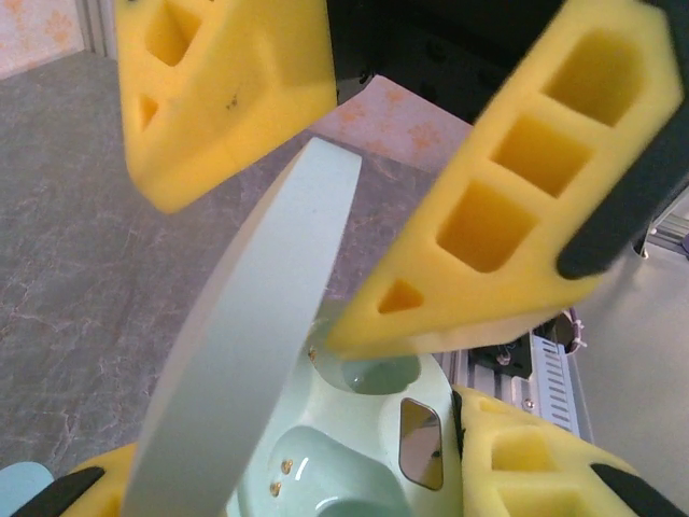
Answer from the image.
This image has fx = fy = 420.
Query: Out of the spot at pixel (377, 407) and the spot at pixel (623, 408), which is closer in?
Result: spot at pixel (377, 407)
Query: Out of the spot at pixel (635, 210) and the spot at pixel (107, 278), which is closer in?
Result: spot at pixel (635, 210)
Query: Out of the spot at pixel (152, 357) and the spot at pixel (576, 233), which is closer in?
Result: spot at pixel (576, 233)
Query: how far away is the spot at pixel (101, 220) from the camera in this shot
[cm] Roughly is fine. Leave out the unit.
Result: 47
